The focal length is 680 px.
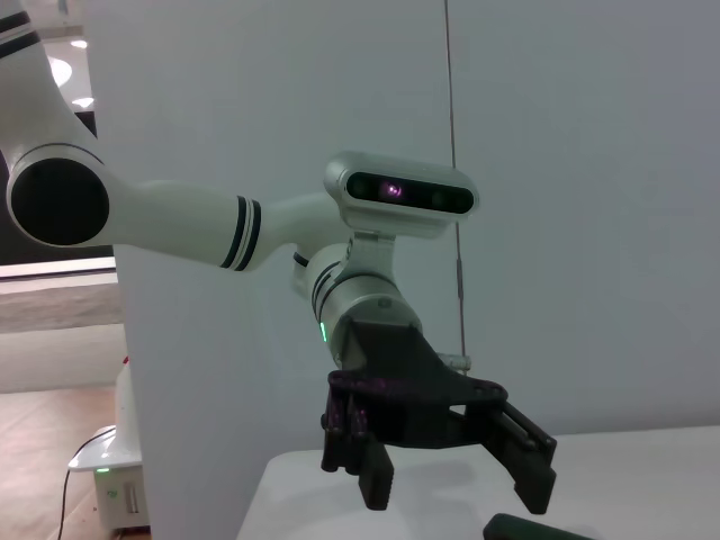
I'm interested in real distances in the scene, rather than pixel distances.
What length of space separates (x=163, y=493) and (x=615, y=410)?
0.527 metres

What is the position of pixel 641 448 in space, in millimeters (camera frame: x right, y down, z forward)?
(280, 180, 702)

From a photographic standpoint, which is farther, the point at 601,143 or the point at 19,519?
the point at 19,519

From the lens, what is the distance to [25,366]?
288.1 centimetres

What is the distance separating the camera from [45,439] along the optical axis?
224.3 cm

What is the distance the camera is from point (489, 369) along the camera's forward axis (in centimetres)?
76.2

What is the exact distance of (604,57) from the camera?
0.702 meters

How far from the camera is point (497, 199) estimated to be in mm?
727

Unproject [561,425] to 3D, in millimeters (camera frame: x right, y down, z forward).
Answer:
(220, 175, 777)

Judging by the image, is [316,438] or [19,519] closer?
[316,438]

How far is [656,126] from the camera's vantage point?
716 millimetres

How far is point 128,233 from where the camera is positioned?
1.539ft

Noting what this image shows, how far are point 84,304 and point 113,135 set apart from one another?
3096mm

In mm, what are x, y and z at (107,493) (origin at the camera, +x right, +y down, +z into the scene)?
(-575, 490, 1521)

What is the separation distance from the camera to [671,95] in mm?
710

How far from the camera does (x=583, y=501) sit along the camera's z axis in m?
0.586

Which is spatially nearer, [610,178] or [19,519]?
[610,178]

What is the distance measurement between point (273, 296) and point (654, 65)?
0.465m

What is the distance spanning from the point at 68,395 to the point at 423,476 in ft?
7.750

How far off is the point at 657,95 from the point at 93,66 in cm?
57.9

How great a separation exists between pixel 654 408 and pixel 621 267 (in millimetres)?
170
